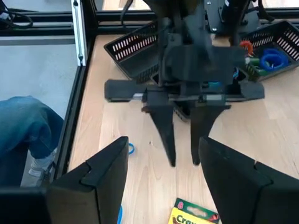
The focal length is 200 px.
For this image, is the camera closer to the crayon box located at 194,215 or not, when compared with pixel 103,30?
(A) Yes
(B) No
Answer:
(A)
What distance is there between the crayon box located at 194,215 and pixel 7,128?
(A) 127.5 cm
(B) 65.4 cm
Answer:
(B)
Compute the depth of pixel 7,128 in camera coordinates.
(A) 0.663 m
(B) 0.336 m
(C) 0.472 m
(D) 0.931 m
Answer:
(A)
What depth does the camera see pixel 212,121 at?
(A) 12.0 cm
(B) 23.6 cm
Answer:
(B)
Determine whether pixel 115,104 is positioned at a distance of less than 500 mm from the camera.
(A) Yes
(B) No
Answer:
(A)
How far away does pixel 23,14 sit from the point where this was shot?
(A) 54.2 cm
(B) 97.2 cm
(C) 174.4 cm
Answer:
(A)
